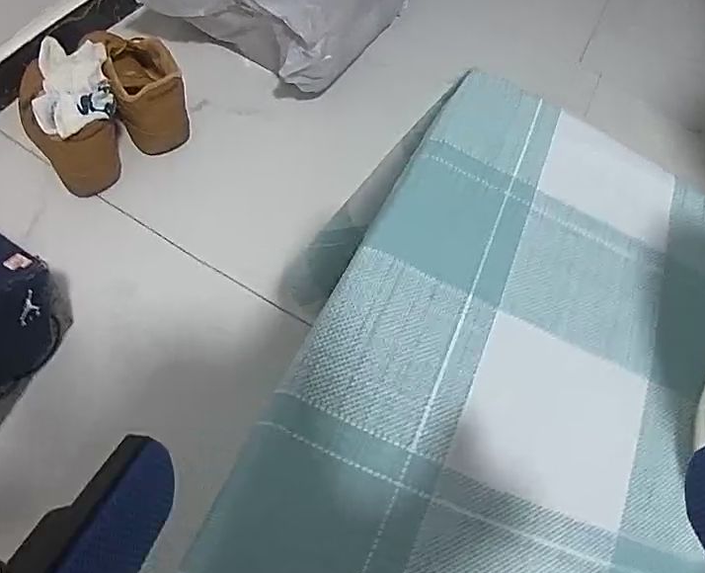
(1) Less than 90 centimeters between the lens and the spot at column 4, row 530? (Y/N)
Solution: Y.
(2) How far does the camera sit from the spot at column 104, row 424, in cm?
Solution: 60.2 centimeters.
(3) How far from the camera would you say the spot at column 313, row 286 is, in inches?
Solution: 28.8 inches.
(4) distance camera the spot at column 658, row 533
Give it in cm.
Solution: 20.5 centimeters.
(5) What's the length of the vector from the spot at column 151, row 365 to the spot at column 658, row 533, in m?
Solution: 0.558 meters.
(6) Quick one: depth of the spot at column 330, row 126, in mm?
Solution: 872 millimeters.
